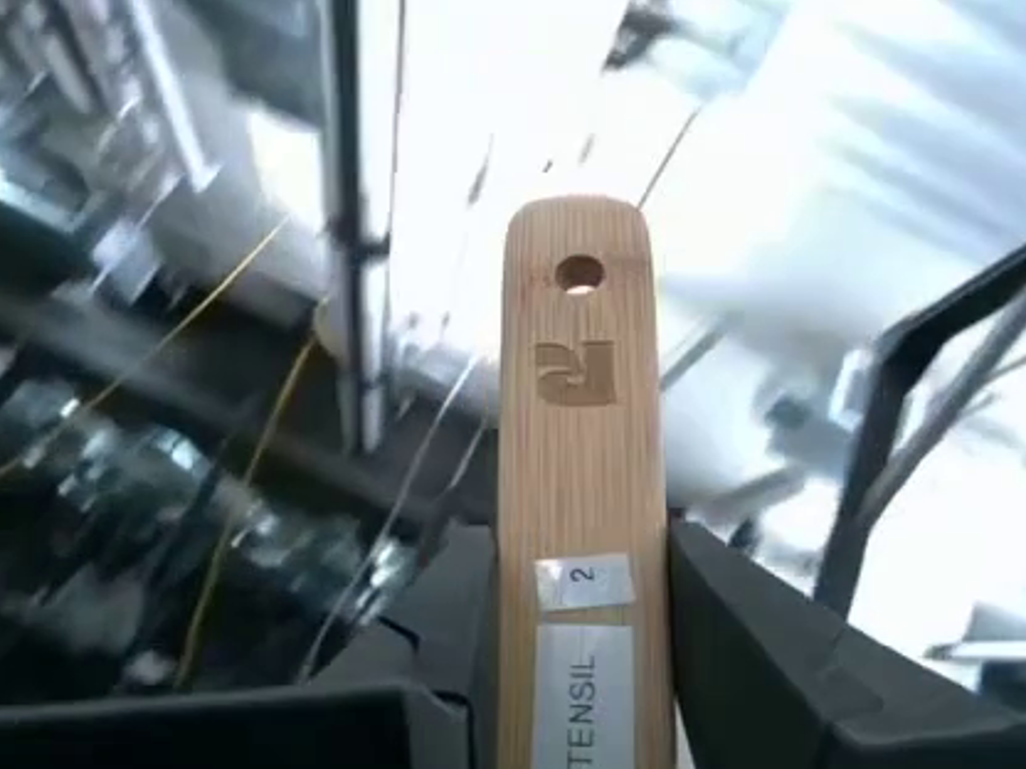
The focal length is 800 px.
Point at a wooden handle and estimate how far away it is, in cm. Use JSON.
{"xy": [607, 701], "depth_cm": 9.5}
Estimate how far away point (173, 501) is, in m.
4.088
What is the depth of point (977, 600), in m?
3.434
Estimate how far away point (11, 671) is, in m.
3.703
